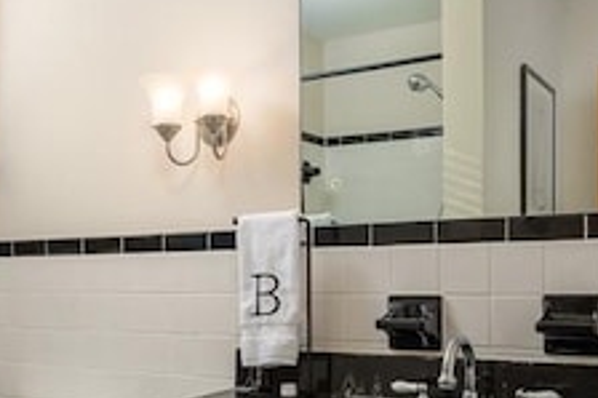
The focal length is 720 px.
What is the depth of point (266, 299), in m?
1.795
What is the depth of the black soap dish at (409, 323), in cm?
171.2
